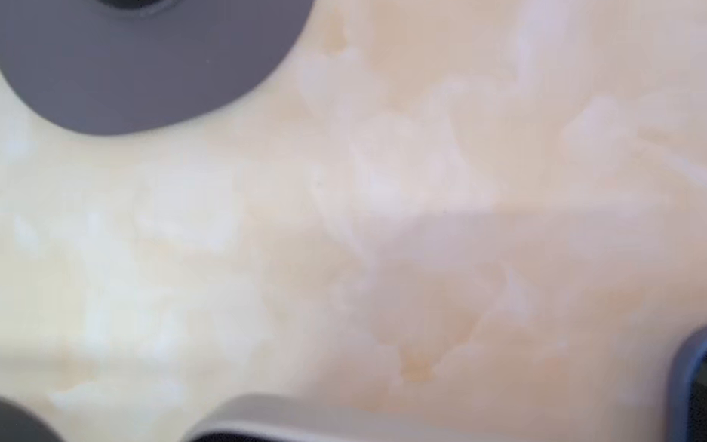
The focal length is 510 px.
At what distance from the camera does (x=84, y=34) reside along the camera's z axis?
0.407ft

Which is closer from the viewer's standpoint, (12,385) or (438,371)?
(438,371)

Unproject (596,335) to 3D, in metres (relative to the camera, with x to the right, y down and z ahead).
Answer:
(0.048, 0.021, 0.093)

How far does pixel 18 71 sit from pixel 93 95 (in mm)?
20

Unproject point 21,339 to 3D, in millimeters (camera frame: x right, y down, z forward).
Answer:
(-74, 25, 125)

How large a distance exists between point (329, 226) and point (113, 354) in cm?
5.5

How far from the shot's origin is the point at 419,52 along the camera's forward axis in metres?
0.105

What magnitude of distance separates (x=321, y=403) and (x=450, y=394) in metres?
0.027

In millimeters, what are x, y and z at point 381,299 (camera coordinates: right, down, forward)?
(6, 15, 104)

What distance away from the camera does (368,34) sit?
10.8 cm

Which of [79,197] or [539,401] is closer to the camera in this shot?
[539,401]

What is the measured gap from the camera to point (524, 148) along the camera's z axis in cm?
9.9

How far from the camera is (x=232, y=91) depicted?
0.115 meters

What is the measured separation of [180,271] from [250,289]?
16 millimetres

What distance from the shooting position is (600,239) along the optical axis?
0.308ft

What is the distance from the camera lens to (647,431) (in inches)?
3.52

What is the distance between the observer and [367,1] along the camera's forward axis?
109 mm

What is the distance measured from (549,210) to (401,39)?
0.045 m

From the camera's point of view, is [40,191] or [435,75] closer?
[435,75]

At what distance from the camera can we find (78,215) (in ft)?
0.405
